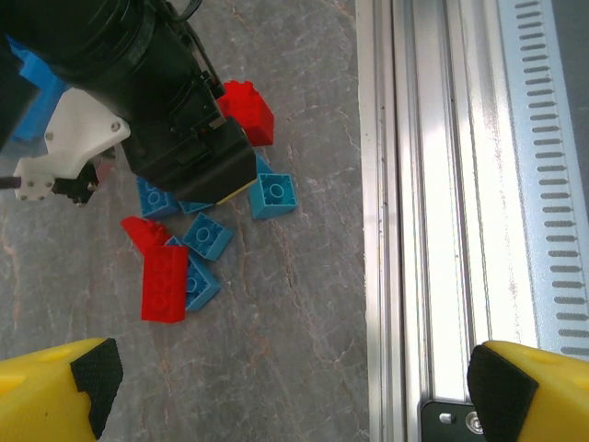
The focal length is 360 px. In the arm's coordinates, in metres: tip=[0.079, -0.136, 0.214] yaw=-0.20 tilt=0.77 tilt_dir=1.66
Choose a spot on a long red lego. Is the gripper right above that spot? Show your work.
Long red lego: pixel (167, 261)
Going straight down, the gripper lands at: (369, 335)
Error right in the image ≈ -0.160 m
Error up in the image ≈ 0.061 m
Image right, in the arm's axes = (cos(yaw), sin(yaw)) = (cos(-0.20), sin(-0.20)) = (0.980, -0.199)
Image up, in the arm's axes = (-sin(yaw), cos(yaw)) = (0.199, 0.980)
Move = error right × image right + error up × image up = -0.160 × (0.980, -0.199) + 0.061 × (0.199, 0.980) = (-0.145, 0.092) m
Target = tip + move = (0.079, -0.136) + (-0.145, 0.092) = (-0.066, -0.044) m
Distance to move = √((-0.145)² + 0.092²) = 0.172 m
Lined up (within 0.02 m)? 0.172 ≥ 0.02, so no
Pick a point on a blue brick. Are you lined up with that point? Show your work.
Blue brick: pixel (272, 197)
Going straight down, the gripper lands at: (369, 335)
Error right in the image ≈ -0.074 m
Error up in the image ≈ 0.117 m
Image right, in the arm's axes = (cos(yaw), sin(yaw)) = (cos(-0.20), sin(-0.20)) = (0.980, -0.199)
Image up, in the arm's axes = (-sin(yaw), cos(yaw)) = (0.199, 0.980)
Move = error right × image right + error up × image up = -0.074 × (0.980, -0.199) + 0.117 × (0.199, 0.980) = (-0.049, 0.129) m
Target = tip + move = (0.079, -0.136) + (-0.049, 0.129) = (0.030, -0.007) m
Distance to move = √((-0.049)² + 0.129²) = 0.138 m
Lined up (within 0.02 m)? 0.138 ≥ 0.02, so no
